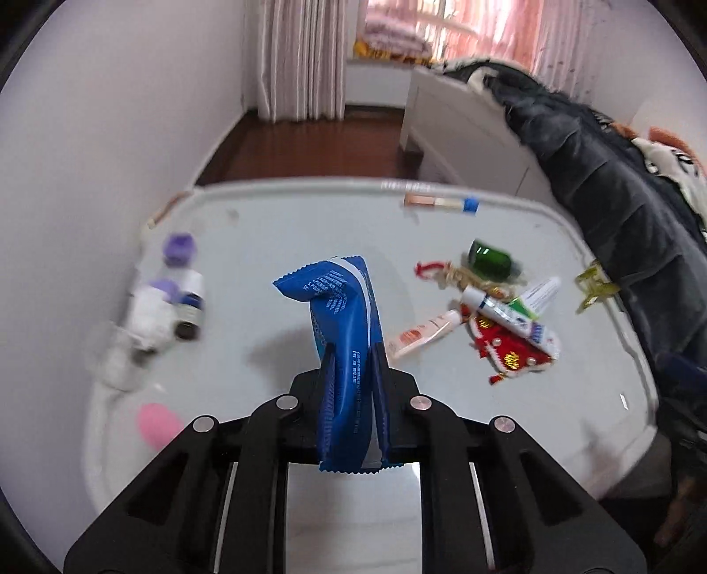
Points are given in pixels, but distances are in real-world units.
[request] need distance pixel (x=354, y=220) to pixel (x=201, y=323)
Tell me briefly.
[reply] Straight line: 0.206 m.
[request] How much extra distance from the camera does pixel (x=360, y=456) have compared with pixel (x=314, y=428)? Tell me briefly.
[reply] Around 0.026 m deeper.
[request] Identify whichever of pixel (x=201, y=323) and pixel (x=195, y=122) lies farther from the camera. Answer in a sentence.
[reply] I'd go with pixel (x=195, y=122).
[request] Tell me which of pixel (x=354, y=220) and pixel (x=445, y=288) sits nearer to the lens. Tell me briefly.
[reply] Closer: pixel (x=445, y=288)
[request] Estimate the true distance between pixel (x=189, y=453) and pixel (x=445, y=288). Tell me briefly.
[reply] About 0.259 m.
